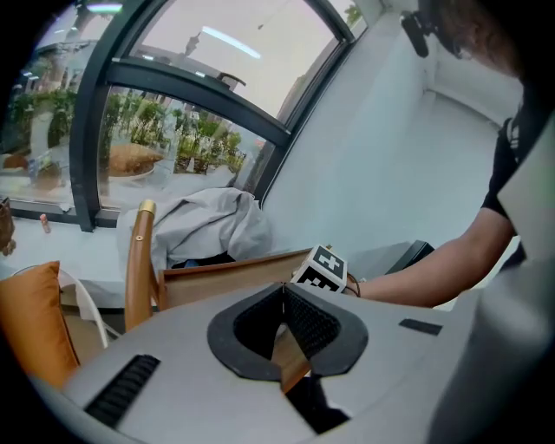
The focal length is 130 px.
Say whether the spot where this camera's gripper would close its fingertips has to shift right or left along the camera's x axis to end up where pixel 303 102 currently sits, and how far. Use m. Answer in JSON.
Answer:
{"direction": "right", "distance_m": 0.114}

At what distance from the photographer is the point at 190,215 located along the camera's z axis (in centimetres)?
47.8

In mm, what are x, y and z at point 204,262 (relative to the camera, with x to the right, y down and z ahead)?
(-323, 180, 499)

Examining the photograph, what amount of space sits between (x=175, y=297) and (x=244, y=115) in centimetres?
64.7

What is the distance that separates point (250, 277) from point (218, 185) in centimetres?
63.9

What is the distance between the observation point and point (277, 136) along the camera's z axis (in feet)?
1.963

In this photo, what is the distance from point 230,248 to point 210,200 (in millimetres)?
254

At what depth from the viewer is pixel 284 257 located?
0.438 m

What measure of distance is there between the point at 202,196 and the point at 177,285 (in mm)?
471

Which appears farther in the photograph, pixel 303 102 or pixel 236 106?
pixel 303 102

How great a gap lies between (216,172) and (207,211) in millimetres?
394

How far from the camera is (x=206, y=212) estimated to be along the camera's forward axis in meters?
0.520

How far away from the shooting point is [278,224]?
715mm

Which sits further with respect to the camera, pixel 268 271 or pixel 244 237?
pixel 244 237

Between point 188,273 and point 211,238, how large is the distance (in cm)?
25.9

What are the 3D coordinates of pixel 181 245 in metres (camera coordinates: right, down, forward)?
(-0.396, 0.103, 0.450)

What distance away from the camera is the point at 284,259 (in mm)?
440

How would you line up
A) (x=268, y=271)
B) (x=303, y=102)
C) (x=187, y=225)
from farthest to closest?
(x=303, y=102), (x=187, y=225), (x=268, y=271)

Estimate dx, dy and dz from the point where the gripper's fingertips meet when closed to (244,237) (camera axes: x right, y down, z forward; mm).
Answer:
(-149, 15, 404)

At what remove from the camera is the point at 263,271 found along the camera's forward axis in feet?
1.155

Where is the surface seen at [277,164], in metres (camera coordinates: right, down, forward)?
(-0.017, -0.309, 0.689)

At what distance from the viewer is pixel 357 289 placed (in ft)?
0.554

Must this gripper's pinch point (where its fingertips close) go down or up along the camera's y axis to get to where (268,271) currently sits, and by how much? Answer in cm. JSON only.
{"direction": "down", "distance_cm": 9.6}

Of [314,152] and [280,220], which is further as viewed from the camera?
[280,220]

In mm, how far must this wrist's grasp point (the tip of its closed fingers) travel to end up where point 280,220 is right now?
606

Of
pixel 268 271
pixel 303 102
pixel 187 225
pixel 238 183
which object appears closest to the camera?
pixel 268 271

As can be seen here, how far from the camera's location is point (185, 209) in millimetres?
504
